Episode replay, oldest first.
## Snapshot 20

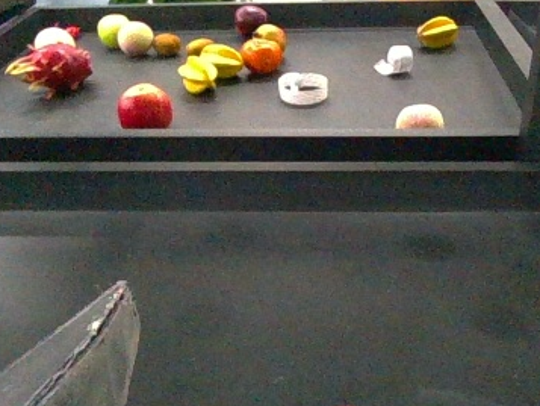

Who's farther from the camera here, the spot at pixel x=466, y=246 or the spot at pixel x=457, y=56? spot at pixel x=457, y=56
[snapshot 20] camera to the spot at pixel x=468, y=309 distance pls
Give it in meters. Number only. 0.68
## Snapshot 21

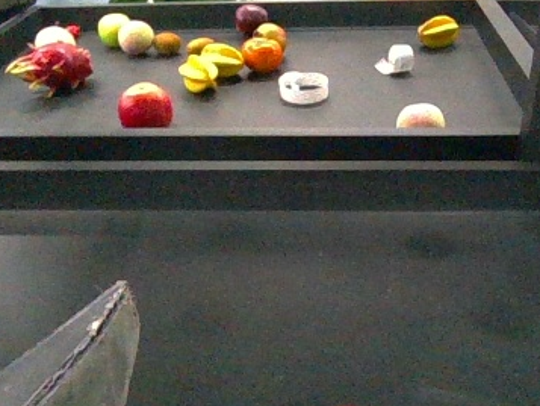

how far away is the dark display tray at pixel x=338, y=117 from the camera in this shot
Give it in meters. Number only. 1.09
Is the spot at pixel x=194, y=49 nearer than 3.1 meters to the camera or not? Yes
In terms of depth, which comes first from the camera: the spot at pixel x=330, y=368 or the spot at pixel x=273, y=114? spot at pixel x=330, y=368
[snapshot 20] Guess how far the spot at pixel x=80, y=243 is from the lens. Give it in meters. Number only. 0.83
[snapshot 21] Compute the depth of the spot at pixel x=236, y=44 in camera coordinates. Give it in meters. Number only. 1.43
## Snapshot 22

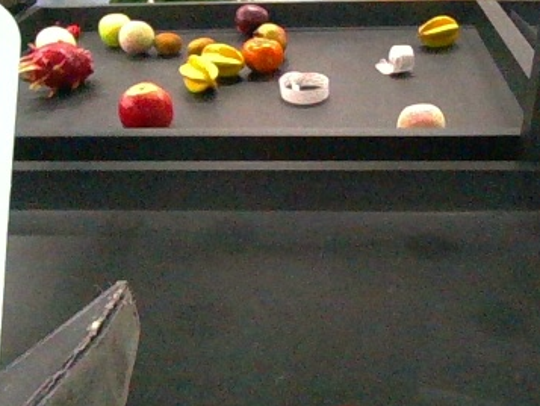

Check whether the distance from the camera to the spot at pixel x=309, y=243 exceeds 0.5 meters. Yes
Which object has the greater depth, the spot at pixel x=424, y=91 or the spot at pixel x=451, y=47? spot at pixel x=451, y=47
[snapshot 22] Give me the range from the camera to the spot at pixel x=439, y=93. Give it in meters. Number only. 1.14
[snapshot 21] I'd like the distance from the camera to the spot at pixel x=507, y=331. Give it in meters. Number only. 0.64
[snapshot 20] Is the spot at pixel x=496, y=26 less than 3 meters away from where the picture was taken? Yes
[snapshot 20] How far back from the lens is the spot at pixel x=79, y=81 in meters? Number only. 1.26
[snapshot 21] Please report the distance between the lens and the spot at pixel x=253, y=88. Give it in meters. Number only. 1.21
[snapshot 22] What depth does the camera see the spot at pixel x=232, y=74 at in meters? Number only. 1.25
